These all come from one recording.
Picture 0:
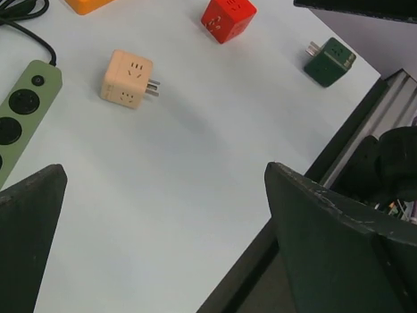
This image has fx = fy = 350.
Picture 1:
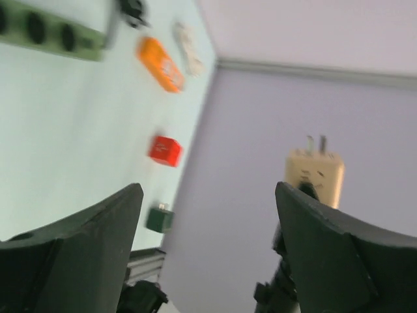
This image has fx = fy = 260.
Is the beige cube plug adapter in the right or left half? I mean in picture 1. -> right
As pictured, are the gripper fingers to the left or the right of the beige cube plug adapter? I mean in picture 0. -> right
